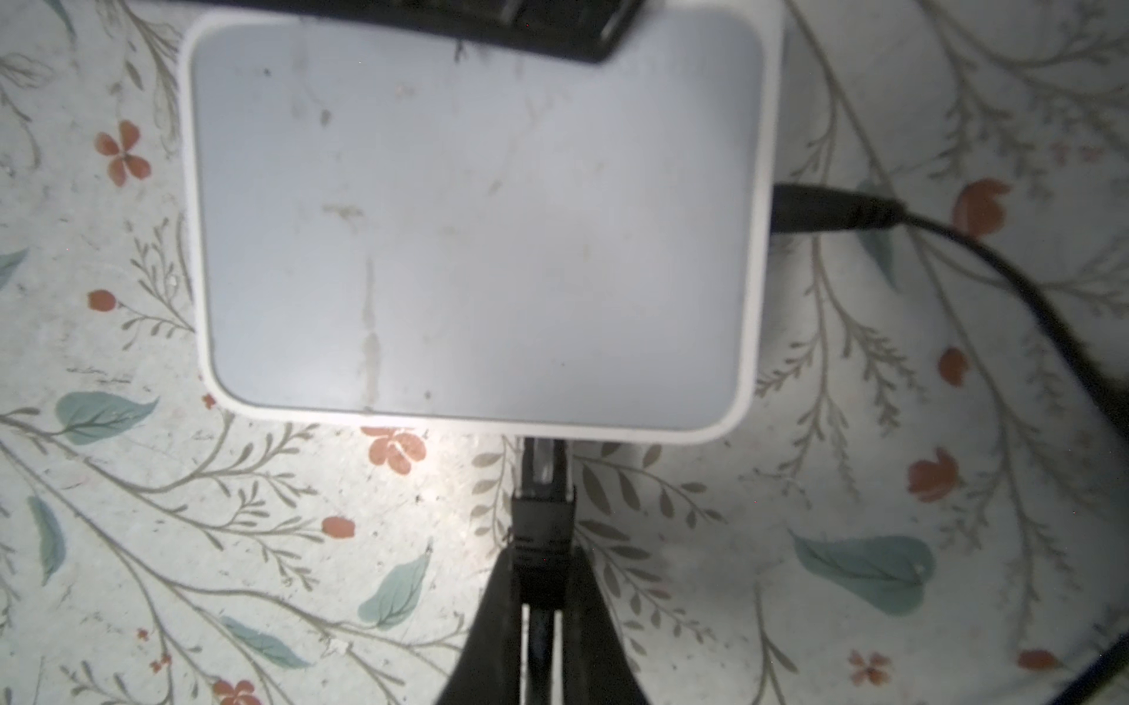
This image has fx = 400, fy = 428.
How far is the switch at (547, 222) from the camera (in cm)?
7.5
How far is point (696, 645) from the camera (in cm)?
10.4
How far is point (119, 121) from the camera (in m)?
0.096
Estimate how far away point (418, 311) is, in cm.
7.7
